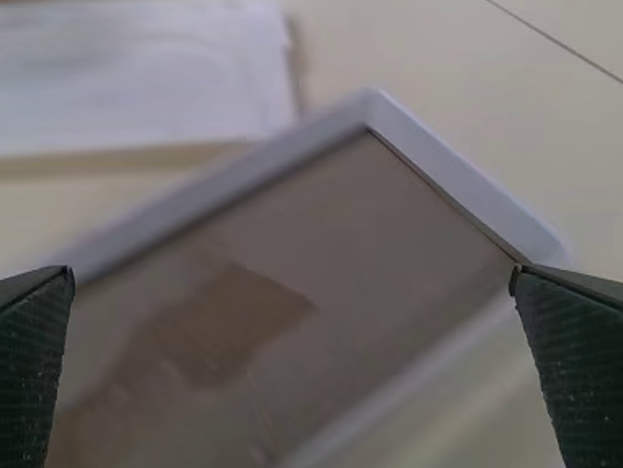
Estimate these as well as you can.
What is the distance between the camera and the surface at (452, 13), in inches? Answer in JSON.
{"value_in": 12.2}
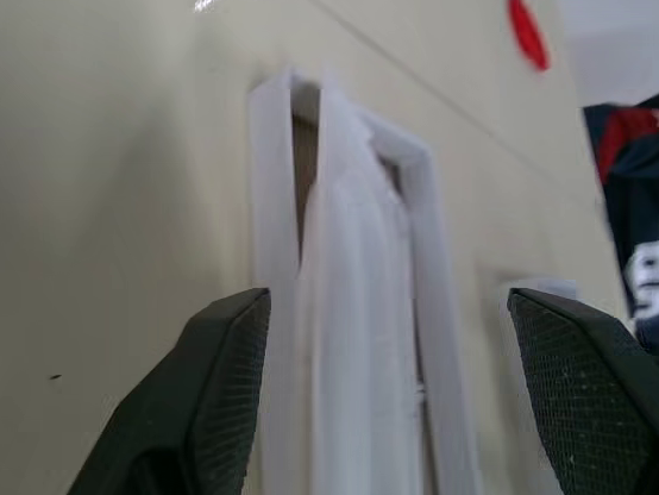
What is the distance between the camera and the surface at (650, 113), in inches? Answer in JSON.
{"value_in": 34.0}
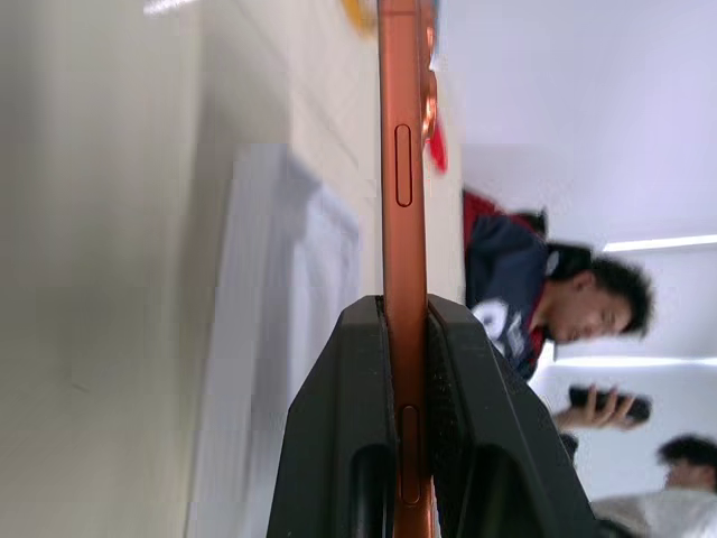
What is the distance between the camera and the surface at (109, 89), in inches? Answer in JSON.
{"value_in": 4.9}
